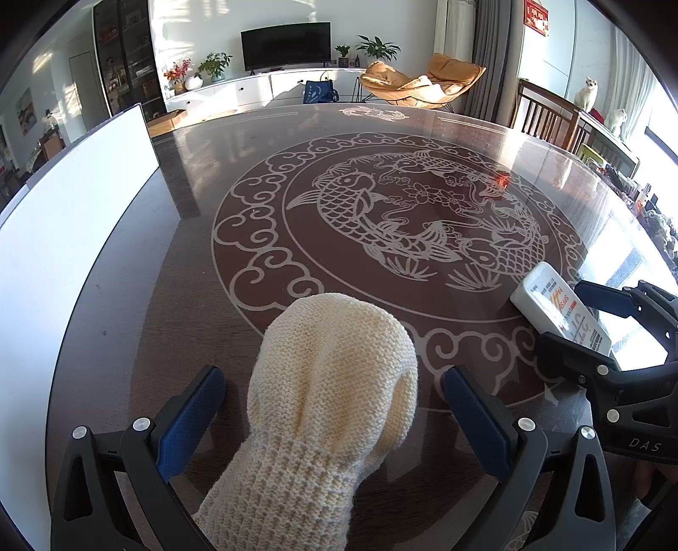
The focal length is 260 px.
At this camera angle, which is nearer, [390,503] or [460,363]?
[390,503]

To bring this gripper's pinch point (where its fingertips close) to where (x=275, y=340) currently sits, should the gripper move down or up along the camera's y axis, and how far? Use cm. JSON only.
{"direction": "up", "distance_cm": 1.9}

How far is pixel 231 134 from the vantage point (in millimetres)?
312

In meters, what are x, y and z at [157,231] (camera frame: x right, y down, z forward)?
(-0.148, -0.053, 0.181)

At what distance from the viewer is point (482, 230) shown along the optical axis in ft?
0.576

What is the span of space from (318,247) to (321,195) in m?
0.061

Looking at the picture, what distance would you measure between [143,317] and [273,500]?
0.136 meters

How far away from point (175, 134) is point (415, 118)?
436 mm

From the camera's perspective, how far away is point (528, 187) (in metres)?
0.232

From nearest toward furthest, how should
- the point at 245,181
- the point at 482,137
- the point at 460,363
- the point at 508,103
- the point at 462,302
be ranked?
1. the point at 460,363
2. the point at 462,302
3. the point at 245,181
4. the point at 482,137
5. the point at 508,103

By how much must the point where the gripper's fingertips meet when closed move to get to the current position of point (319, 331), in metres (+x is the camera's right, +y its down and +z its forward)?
(-0.004, -0.023, -0.047)

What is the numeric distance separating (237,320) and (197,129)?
0.427 m

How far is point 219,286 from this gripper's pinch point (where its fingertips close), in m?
0.079

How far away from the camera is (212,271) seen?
0.500 feet

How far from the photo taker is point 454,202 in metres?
0.197

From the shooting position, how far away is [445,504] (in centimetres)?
7.6

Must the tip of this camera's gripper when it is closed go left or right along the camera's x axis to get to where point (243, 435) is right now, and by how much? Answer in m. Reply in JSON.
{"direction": "left", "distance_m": 0.038}

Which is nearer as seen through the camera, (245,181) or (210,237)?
(210,237)

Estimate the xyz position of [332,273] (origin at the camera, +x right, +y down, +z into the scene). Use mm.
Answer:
(0, -12, 150)

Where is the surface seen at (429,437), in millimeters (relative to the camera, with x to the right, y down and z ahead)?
(42, 62, 96)

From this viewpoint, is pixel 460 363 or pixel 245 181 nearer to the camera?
pixel 460 363

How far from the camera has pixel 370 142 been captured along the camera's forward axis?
26.9cm

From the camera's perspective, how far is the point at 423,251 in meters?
0.160

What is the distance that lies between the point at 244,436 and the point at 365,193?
18.8 cm

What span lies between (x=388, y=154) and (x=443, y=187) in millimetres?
78

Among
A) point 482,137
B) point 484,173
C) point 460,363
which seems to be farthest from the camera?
point 482,137

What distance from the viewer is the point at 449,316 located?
0.433 ft
